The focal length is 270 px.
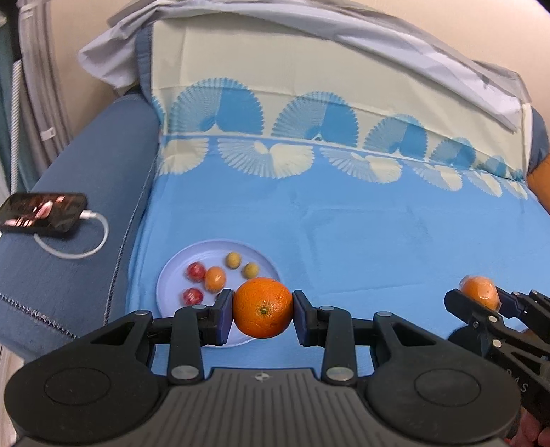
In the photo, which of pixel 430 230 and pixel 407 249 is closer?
pixel 407 249

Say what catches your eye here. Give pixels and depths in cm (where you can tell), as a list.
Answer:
- orange cushion (543, 183)
- white charging cable (106, 230)
- pale blue plate (173, 275): 41.2 cm
- phone (42, 211): 25.9 cm

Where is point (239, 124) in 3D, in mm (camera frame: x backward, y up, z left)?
(-708, 283, 99)

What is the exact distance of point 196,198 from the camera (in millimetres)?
581

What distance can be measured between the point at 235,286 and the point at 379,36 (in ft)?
2.571

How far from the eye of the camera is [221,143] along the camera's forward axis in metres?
0.716

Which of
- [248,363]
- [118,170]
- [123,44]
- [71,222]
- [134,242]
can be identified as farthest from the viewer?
[123,44]

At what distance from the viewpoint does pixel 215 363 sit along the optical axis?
33.0cm

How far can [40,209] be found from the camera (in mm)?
259

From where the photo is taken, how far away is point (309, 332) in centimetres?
9.8

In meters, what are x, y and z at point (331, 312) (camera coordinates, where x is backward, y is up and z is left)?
(-0.101, -0.036, -0.023)

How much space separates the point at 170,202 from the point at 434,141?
0.916m

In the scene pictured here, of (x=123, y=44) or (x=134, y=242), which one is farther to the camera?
(x=123, y=44)

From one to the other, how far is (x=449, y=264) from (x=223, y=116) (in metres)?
0.704

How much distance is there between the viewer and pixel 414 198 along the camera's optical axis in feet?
2.246

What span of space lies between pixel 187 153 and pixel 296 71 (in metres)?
0.387

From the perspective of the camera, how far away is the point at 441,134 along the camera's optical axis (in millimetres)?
809

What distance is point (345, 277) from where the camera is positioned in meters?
0.474
